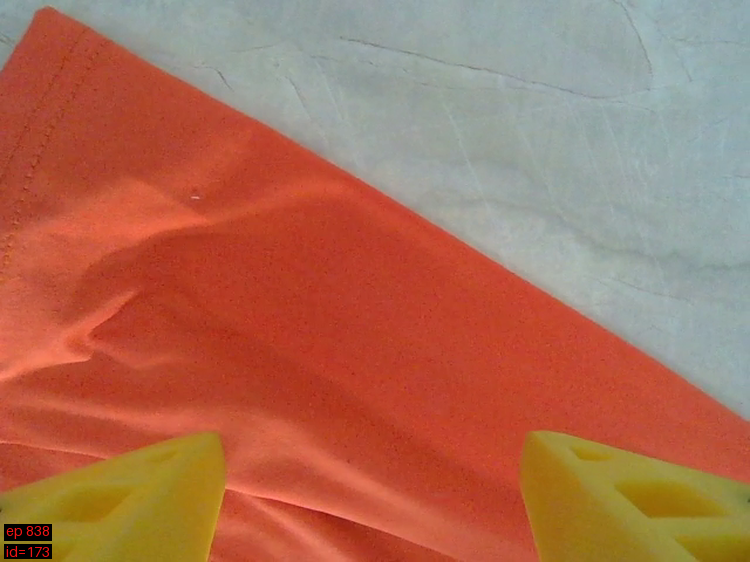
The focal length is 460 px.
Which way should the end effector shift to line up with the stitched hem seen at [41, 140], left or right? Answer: left
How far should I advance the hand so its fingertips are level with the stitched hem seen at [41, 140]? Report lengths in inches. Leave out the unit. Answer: 3.0
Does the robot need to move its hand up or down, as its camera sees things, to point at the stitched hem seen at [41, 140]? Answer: up
